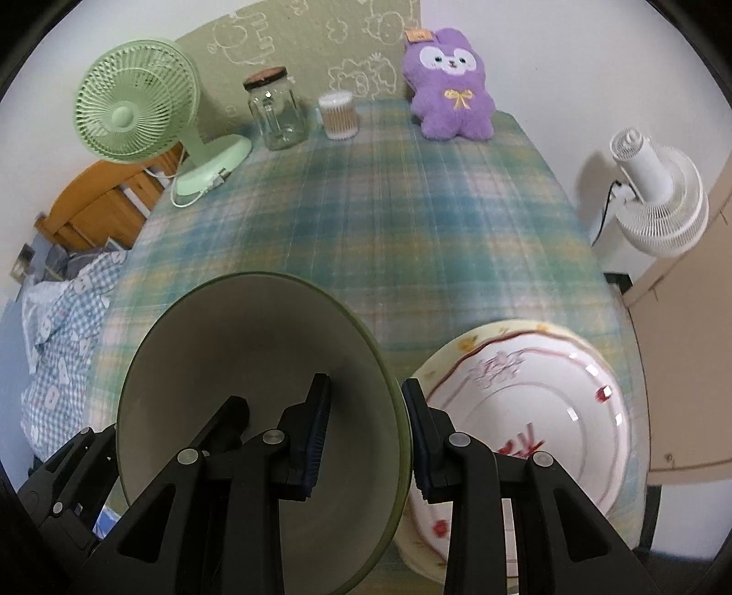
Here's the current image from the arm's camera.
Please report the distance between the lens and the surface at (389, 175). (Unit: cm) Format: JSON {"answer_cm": 33.8}
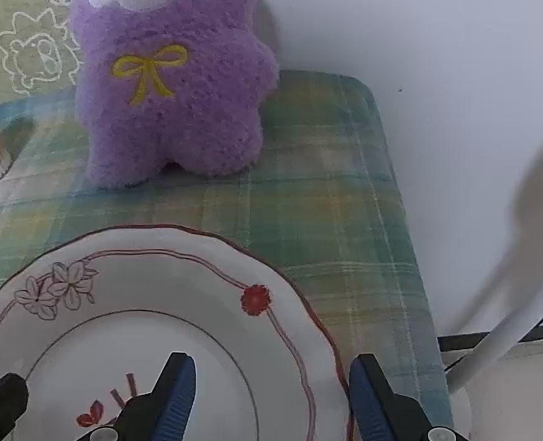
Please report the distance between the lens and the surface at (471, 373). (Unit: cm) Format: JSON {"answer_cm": 51.4}
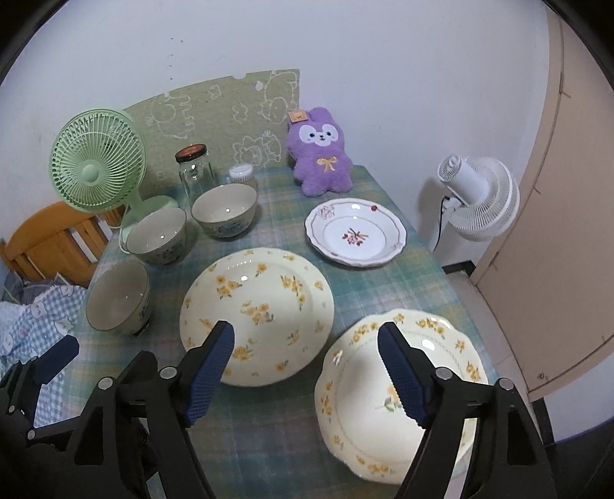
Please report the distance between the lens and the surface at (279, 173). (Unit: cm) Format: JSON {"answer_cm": 58.6}
